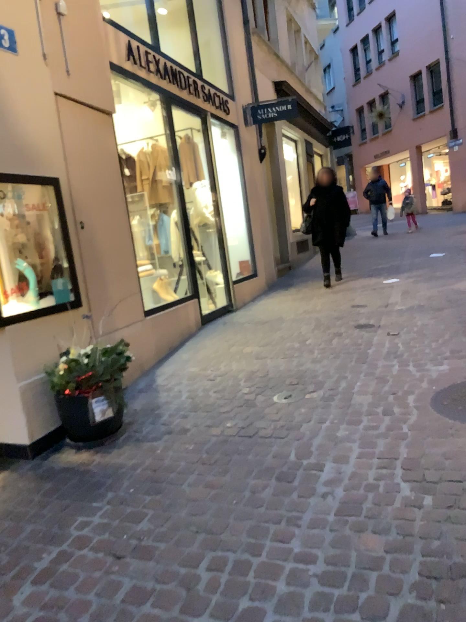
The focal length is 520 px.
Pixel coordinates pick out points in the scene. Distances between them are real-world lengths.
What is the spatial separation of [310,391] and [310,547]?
1619 mm

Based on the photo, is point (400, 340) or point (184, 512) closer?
point (184, 512)

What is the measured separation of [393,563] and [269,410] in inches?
62.0

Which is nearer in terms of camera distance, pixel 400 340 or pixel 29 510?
pixel 29 510

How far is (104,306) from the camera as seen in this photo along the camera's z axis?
13.2 feet

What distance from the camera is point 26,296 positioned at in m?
3.33

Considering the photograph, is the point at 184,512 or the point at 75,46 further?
the point at 75,46

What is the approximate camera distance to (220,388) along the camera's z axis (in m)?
3.85

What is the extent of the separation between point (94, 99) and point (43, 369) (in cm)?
211

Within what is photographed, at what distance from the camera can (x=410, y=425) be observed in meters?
2.82

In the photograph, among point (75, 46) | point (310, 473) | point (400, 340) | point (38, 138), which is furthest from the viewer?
point (400, 340)

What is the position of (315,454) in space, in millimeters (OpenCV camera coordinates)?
(433, 777, 2707)

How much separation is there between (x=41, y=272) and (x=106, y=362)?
2.70 feet

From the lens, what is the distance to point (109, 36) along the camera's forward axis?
14.7ft

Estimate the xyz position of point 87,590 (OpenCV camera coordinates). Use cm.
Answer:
(-53, 106, 193)

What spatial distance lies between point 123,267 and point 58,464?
1.83 metres

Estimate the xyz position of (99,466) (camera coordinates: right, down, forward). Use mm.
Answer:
(-734, 899, 2896)

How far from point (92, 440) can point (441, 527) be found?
206 centimetres

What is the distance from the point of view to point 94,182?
3.98 m

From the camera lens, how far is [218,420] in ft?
10.8

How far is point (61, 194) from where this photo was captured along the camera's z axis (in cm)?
362

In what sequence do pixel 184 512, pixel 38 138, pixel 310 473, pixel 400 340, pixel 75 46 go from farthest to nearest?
pixel 400 340 > pixel 75 46 > pixel 38 138 > pixel 310 473 > pixel 184 512

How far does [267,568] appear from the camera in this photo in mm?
1916
